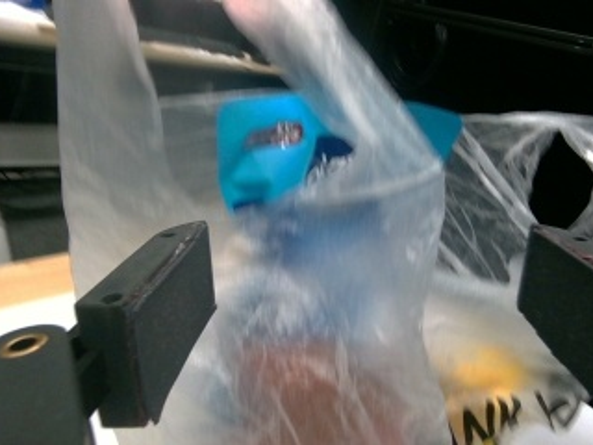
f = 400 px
What's the depth to the point at (x=23, y=164)? Answer: Approximately 58.2 inches.
30 inches — is the point at (x=460, y=17) closer than that to the camera? Write 1 for yes and 0 for no. Answer: 0
Camera-to-point at (x=43, y=52) range? Answer: Approximately 38.4 inches.
Need depth of the point at (x=553, y=41) from the camera. Answer: Approximately 33.2 inches.
Can you see whether the point at (x=41, y=212) or the point at (x=567, y=405) is farther from the camera? Answer: The point at (x=41, y=212).
How far from the camera would you say the point at (x=265, y=139) is? Answer: Approximately 7.7 inches.
